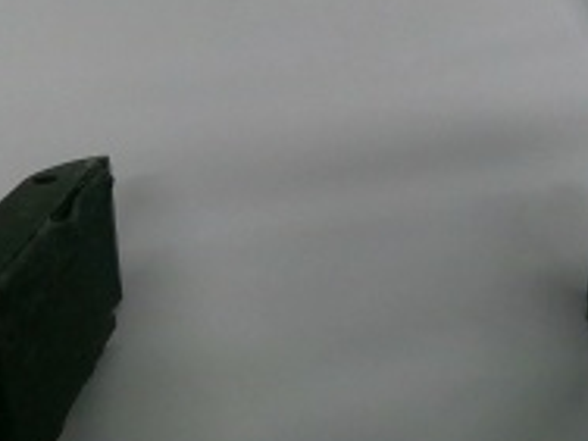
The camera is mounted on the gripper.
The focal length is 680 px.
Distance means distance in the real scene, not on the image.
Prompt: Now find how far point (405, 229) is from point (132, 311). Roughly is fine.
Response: About 4 cm

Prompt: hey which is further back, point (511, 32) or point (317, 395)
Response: Point (511, 32)

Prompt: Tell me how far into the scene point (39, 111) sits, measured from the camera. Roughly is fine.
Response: About 12 cm

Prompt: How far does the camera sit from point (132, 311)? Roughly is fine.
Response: About 11 cm

